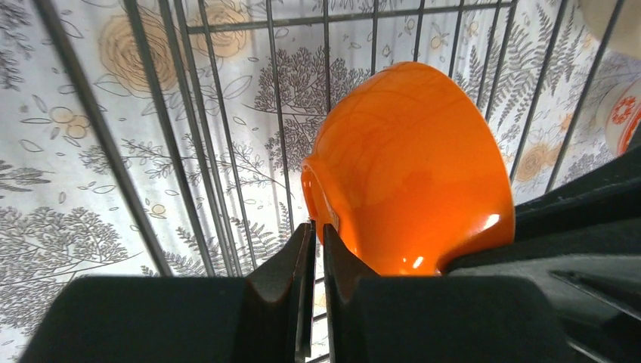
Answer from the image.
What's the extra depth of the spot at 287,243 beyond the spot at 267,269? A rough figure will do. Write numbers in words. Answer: Twenty-four millimetres
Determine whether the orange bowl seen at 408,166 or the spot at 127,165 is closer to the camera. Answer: The orange bowl seen at 408,166
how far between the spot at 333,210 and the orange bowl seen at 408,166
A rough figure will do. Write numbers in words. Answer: Thirty-six millimetres
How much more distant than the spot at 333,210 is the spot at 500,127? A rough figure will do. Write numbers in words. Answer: One hundred sixty-five millimetres
